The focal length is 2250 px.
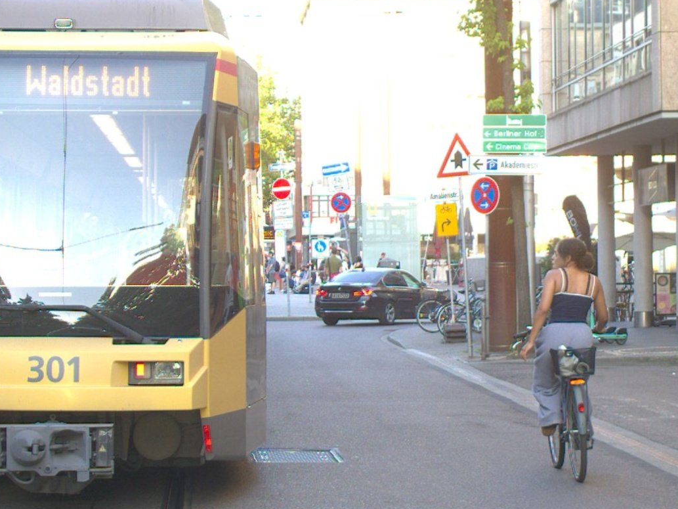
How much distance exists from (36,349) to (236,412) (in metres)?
1.31

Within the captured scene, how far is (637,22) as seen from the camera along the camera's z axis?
43.9 m

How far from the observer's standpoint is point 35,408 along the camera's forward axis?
1288cm

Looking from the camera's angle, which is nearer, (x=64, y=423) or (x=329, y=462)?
(x=64, y=423)

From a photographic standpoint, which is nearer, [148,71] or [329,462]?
[148,71]

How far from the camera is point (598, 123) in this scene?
153 feet

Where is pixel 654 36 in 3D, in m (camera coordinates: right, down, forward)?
(5.88, -4.04, 42.18)

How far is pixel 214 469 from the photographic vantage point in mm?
15434

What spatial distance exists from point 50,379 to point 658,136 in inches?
1284

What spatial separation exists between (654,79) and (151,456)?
91.3ft

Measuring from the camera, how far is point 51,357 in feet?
42.5

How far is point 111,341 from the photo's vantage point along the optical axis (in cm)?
1316

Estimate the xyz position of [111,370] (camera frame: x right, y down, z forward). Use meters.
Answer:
(-1.32, 0.66, 12.98)

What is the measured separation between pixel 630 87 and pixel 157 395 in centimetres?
3126

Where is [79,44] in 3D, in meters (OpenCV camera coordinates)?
(-1.58, -1.27, 13.69)

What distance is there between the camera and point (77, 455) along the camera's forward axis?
1278 centimetres

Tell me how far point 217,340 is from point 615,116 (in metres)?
32.2

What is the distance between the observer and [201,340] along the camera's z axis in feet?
43.9

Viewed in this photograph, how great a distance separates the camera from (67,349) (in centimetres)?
1305

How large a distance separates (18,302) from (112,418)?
0.92 m
